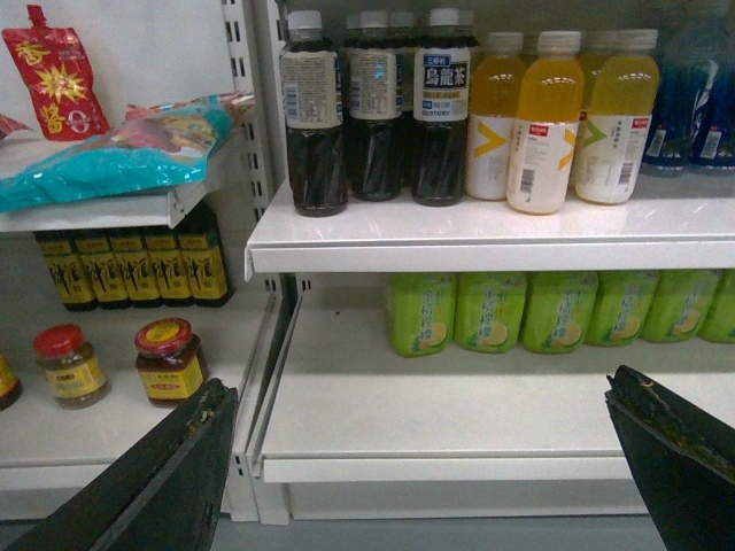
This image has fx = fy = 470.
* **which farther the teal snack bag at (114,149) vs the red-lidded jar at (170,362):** The red-lidded jar
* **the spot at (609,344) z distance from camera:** 72.8cm
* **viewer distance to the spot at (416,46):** 52.7cm
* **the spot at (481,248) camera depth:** 48.0cm
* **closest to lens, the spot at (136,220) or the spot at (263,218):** The spot at (136,220)
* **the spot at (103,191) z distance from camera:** 43.6cm
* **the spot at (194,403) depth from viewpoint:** 8.6cm
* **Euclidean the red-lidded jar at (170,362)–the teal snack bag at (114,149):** 28.3cm
